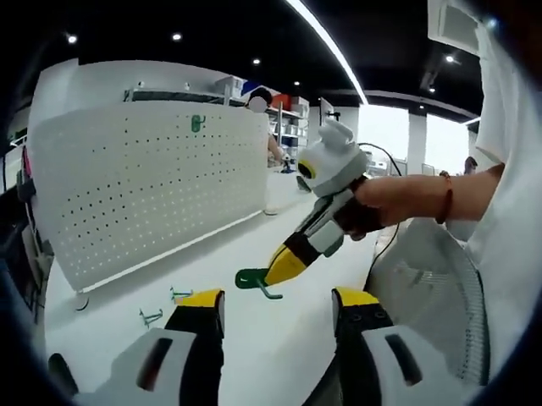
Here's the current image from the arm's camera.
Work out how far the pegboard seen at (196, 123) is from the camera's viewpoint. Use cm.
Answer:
38.4 cm
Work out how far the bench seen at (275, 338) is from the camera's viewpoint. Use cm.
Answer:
21.1 cm
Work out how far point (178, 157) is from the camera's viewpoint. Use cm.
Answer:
37.0 cm
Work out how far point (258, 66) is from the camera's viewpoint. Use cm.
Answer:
314.0 cm
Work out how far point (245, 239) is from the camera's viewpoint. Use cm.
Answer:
49.2 cm
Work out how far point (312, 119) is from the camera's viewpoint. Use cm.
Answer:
513.8 cm
